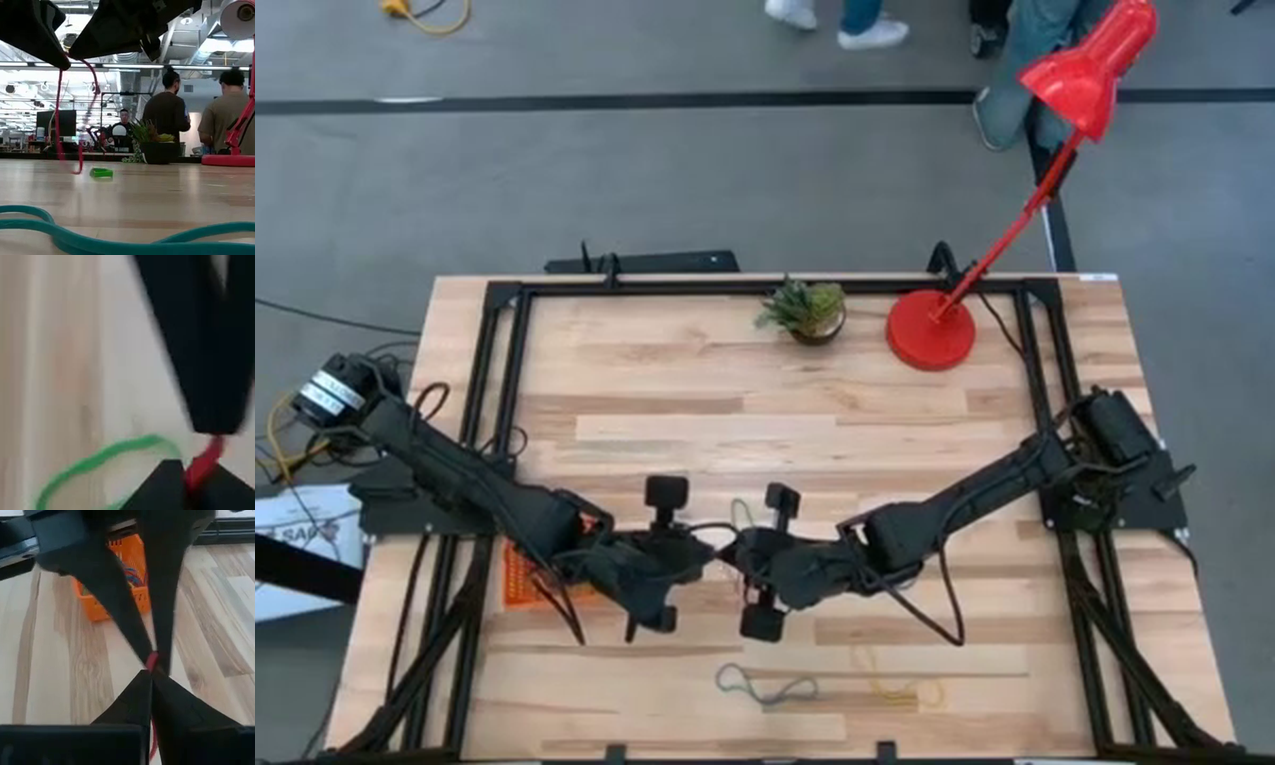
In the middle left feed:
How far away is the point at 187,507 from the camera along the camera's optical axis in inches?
3.37

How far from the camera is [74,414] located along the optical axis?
27.2cm

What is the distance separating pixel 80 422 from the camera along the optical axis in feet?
0.881

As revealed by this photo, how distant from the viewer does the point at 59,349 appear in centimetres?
29.1

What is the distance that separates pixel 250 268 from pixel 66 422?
197 millimetres

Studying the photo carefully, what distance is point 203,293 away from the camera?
90 mm

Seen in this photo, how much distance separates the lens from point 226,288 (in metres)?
0.087

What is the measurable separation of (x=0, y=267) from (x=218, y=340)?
266 mm

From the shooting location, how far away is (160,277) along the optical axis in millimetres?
89

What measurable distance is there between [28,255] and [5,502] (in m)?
0.150

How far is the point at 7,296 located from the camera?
0.320 meters

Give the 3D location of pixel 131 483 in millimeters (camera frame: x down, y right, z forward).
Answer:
(47, 2, 247)

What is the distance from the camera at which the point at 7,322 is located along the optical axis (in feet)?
1.023

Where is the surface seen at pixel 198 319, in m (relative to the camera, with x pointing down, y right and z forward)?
(-0.011, 0.012, 0.090)

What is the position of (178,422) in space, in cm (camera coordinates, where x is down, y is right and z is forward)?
(1.9, 2.5, 25.0)

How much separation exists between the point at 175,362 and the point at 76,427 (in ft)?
0.591

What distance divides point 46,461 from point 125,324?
0.082 m
